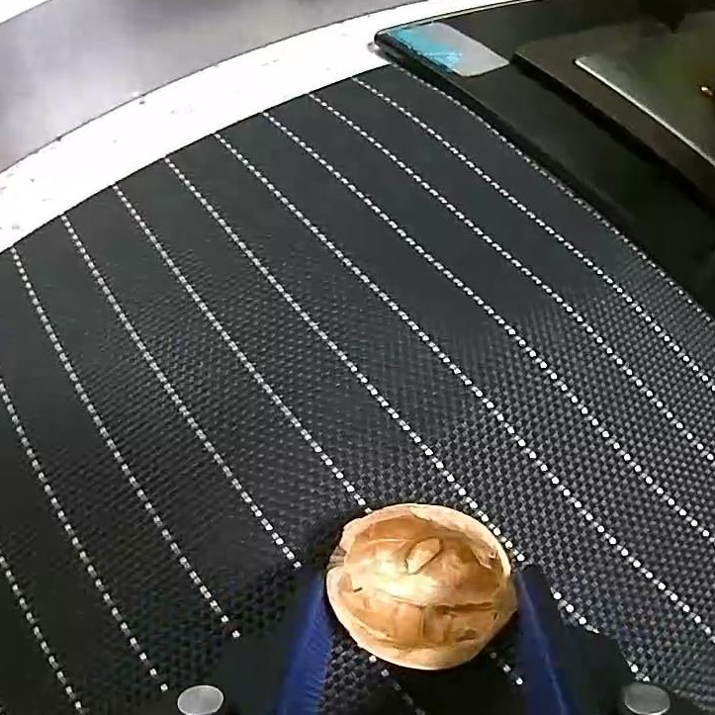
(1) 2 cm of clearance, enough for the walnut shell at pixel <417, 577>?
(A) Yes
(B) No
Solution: (B) No
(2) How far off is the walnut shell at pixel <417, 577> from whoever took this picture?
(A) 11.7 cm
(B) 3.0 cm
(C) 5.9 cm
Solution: (A) 11.7 cm
